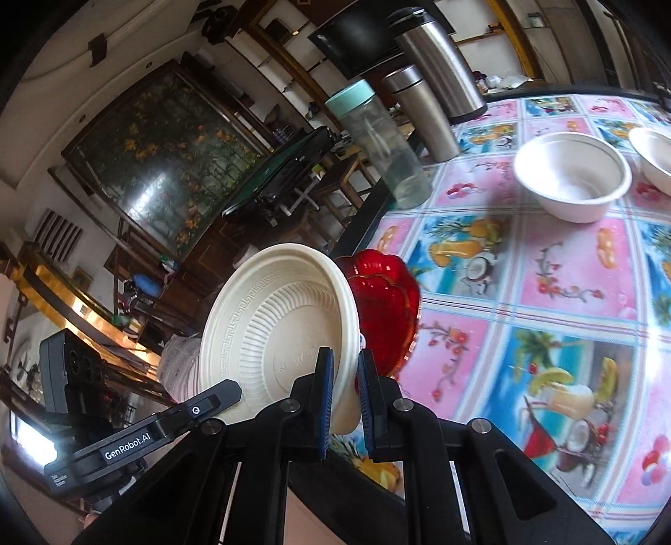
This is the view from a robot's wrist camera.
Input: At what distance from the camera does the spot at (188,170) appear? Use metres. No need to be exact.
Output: Its depth is about 2.4 m.
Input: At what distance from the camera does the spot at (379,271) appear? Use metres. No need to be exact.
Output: Its depth is about 0.3 m.
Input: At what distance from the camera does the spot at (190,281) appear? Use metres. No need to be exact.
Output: Its depth is about 2.4 m.
